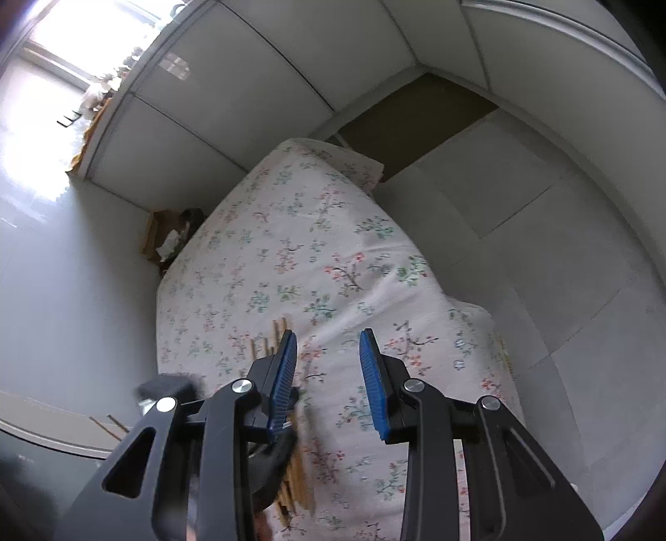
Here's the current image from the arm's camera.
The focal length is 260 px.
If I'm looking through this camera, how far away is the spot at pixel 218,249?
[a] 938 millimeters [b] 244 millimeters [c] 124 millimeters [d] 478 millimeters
d
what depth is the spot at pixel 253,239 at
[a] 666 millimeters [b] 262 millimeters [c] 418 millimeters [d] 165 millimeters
c
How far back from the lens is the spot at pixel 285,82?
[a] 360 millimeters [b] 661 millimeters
b
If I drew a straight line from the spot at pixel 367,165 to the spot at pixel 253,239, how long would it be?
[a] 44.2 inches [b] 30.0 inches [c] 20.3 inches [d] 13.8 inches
d
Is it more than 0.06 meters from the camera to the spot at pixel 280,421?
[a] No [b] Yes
b
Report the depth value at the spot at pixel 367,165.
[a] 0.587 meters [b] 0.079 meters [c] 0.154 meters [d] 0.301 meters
a
